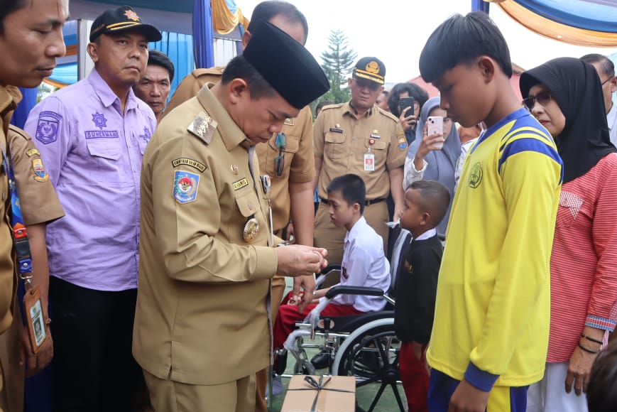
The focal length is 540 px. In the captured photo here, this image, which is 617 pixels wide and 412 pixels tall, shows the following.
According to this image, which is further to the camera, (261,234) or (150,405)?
(150,405)

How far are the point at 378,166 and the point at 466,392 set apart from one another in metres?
2.95

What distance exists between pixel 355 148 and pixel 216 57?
5544 millimetres

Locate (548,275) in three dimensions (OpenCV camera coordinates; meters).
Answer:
(0.65, 0.19, 1.43)

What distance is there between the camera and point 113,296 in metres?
2.20

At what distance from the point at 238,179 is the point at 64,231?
32.8 inches

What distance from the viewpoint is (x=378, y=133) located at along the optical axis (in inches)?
167

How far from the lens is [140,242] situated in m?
1.79

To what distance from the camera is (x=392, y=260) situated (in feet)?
11.9

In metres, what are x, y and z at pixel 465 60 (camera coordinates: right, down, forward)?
(0.45, -0.42, 1.53)

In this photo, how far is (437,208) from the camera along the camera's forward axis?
2537 mm

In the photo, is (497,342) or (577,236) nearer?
(497,342)

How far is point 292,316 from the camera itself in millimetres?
3260

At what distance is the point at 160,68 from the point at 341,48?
43.7m

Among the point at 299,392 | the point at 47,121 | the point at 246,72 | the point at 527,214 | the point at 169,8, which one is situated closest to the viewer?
the point at 527,214

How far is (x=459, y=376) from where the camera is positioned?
1499 millimetres

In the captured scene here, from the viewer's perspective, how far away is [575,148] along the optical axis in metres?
1.84

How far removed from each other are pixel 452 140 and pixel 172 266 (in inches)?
117

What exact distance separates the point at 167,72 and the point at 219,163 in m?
1.99

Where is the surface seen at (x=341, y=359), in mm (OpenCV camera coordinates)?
(184, 857, 3003)

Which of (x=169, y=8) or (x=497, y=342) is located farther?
(x=169, y=8)

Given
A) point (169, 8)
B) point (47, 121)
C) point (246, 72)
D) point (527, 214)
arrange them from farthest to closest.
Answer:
point (169, 8) → point (47, 121) → point (246, 72) → point (527, 214)

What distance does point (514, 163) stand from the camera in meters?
1.39
